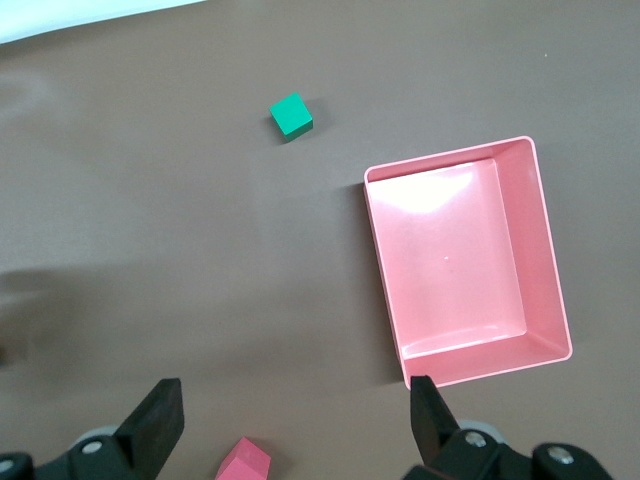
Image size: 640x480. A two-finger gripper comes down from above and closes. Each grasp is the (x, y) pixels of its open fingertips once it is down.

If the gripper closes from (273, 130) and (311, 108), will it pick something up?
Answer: Yes

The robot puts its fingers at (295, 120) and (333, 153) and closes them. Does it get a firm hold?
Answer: No

